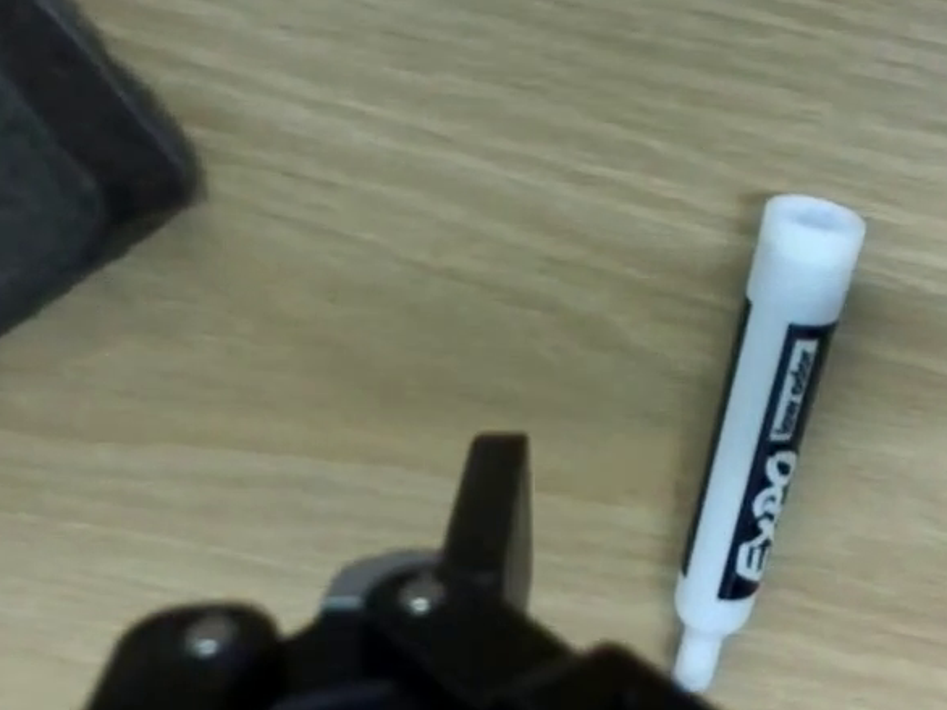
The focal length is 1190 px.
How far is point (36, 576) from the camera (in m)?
0.27
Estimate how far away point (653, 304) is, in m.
0.23
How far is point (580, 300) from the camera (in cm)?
23.2
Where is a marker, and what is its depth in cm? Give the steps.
Position in the image: (810, 240)
Edges: (715, 435), (799, 456)
Apparent span = √((799 - 715)² + (456 - 435)²) = 87 px
Physical span ≈ 1.6 cm
Distance from the camera = focal length · physical span / apparent span = 1190 · 1.6 / 87 = 21.9 cm
